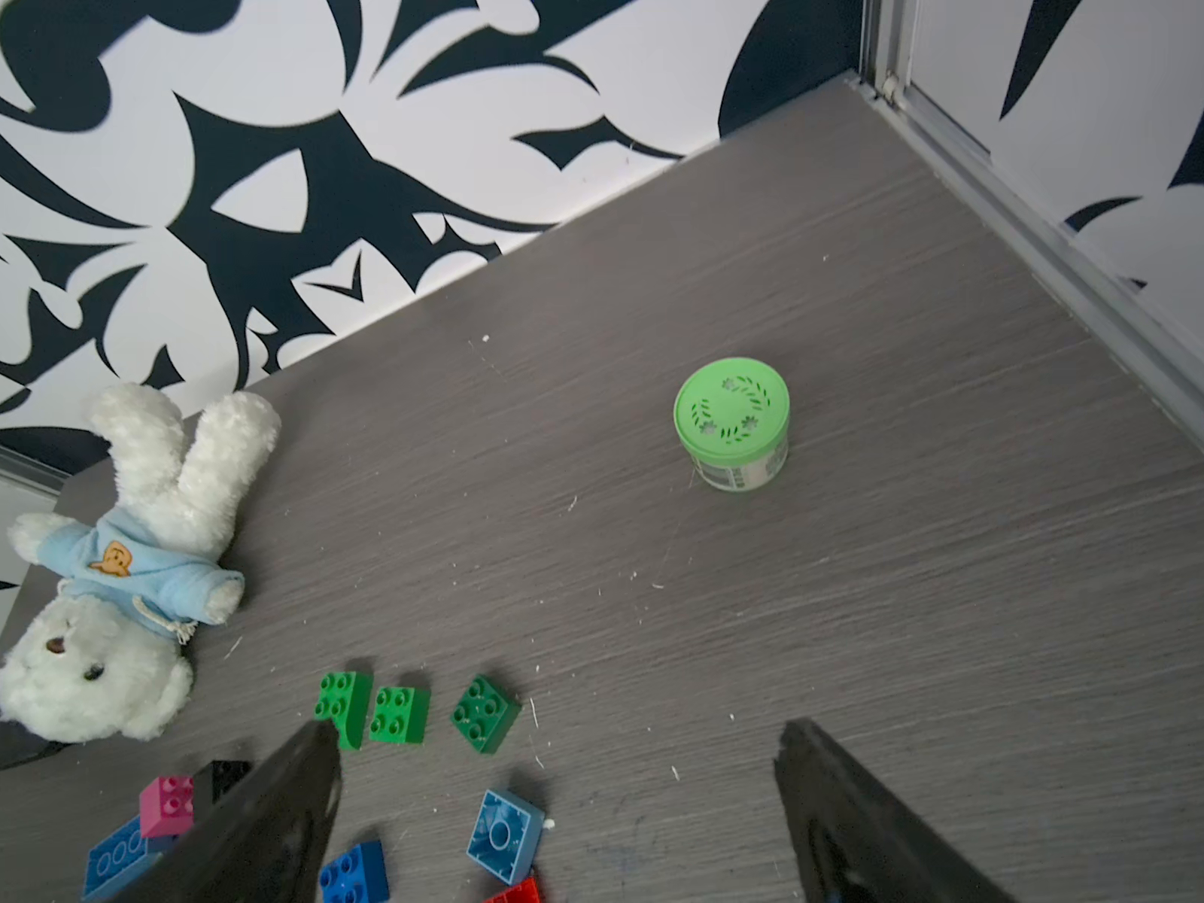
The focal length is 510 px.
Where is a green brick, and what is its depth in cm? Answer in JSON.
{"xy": [481, 716], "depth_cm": 31.9}
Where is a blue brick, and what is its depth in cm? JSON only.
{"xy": [512, 822], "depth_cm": 28.1}
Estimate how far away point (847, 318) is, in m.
0.355
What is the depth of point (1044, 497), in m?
0.266
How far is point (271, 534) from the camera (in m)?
0.514
